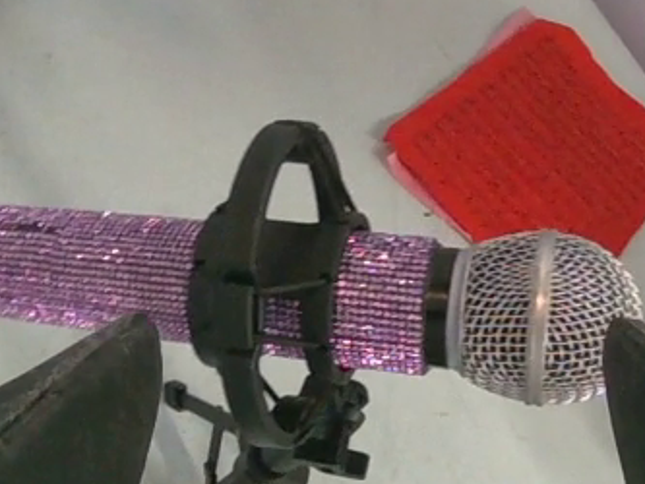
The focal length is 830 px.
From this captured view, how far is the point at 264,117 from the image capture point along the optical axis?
0.625 meters

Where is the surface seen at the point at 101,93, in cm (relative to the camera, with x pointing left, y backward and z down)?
(15.0, -57.9, -10.1)

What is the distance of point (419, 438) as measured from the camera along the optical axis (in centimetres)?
55.0

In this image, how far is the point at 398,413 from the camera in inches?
21.77

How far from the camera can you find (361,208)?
62.1cm

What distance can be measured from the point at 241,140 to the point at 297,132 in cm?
37.6

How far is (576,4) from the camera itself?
0.857 metres

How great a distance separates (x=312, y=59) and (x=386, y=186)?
123 millimetres

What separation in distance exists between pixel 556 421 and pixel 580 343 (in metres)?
0.414

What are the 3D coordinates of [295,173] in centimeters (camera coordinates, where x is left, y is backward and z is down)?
(1.9, -61.3, -5.1)

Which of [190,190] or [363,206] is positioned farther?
[363,206]

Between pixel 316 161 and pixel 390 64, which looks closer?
pixel 316 161

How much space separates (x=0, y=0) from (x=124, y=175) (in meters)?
0.153

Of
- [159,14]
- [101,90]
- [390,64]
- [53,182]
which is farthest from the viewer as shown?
[390,64]

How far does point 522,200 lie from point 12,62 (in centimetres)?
40.0

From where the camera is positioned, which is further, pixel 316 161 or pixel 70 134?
pixel 70 134

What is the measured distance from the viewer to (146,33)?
61.9cm

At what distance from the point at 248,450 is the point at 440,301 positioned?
7.33 inches

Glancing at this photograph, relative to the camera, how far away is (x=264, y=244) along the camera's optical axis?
0.227 meters

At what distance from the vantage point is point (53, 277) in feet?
0.864

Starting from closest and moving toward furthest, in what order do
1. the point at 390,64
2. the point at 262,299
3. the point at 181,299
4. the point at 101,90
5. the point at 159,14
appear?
the point at 262,299 < the point at 181,299 < the point at 101,90 < the point at 159,14 < the point at 390,64

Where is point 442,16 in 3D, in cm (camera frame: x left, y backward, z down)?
(-11.2, -76.1, -20.9)

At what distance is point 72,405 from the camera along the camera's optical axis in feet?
0.364
